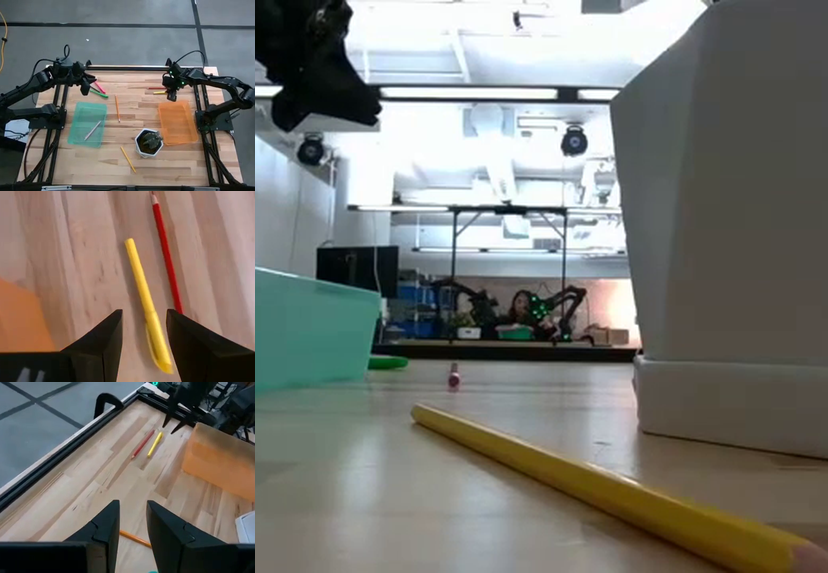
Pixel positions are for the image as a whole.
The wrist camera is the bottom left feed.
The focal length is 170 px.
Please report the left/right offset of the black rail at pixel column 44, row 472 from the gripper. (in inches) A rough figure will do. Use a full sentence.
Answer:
Relative to the jaws, the side-to-side position of the black rail at pixel column 44, row 472 is 7 inches to the left.
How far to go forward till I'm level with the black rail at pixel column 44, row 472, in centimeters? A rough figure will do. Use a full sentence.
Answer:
Ignoring sideways offset, the black rail at pixel column 44, row 472 is ahead of the fingertips along the approach axis by 28 centimeters.
